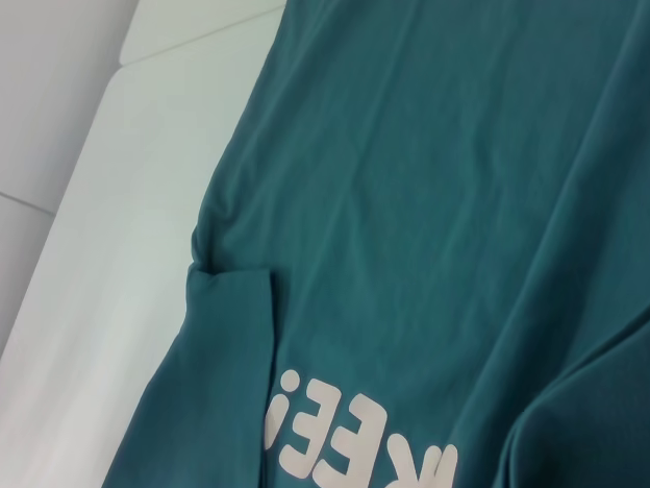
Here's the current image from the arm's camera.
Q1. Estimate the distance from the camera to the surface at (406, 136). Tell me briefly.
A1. About 38.4 centimetres.

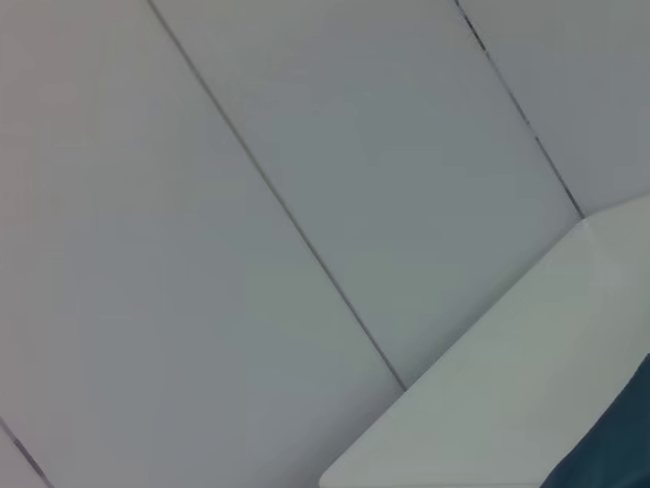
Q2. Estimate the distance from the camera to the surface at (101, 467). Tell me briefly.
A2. About 94.8 centimetres.

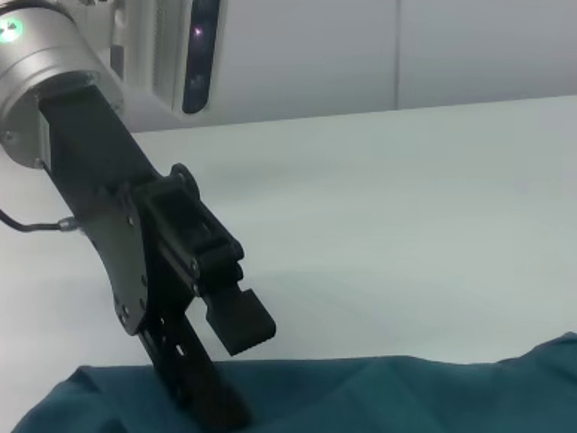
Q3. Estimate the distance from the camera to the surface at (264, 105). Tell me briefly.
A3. About 82.5 centimetres.

